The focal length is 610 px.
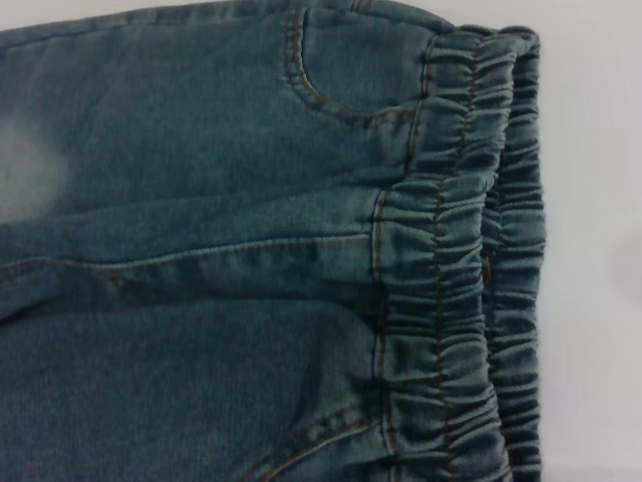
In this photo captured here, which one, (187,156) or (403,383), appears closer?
(403,383)

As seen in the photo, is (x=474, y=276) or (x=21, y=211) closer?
(x=474, y=276)

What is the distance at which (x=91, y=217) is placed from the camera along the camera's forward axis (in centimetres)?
30.3

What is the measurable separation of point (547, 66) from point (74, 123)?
26.8 centimetres

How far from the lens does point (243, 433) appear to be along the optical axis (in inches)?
9.99

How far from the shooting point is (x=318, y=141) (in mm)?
308

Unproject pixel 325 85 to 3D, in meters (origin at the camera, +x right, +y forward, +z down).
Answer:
(-0.001, 0.321, -0.083)

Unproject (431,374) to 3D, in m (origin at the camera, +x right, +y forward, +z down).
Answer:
(0.040, 0.231, 0.050)

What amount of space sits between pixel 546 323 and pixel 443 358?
5.1 centimetres

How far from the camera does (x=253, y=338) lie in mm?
265

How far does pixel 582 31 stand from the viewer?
29.9 cm

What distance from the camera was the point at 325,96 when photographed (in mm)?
318

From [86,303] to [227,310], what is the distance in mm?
83

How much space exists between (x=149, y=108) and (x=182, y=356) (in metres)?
0.155

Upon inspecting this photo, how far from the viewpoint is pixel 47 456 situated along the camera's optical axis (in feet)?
0.920

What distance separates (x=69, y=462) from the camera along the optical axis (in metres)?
0.276

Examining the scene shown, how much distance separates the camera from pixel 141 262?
289mm

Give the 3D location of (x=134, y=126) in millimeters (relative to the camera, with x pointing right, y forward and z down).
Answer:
(-111, 352, -67)

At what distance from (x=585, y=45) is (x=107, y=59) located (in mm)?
275

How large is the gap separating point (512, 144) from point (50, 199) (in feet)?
0.828

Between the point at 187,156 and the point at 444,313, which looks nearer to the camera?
the point at 444,313
